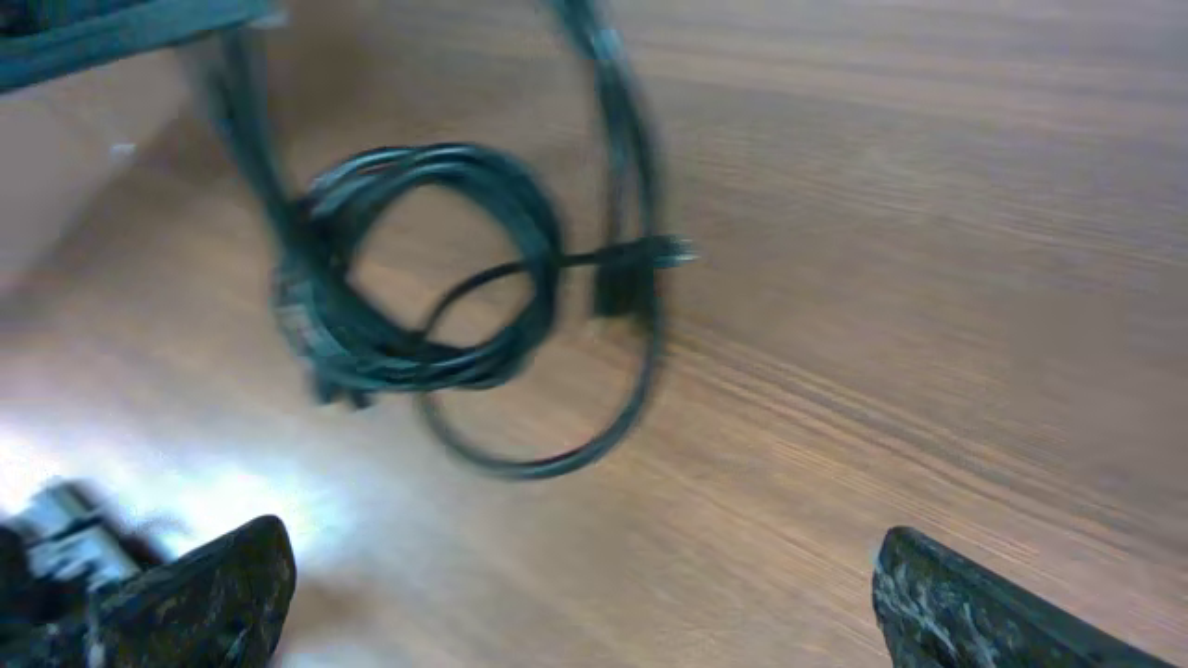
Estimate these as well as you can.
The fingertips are 11.6 inches off the work surface.
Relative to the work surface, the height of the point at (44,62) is 13.2 inches.
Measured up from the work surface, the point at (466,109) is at 0.0 inches.
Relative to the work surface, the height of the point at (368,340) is 8.8 inches.
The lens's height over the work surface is 15.3 inches.
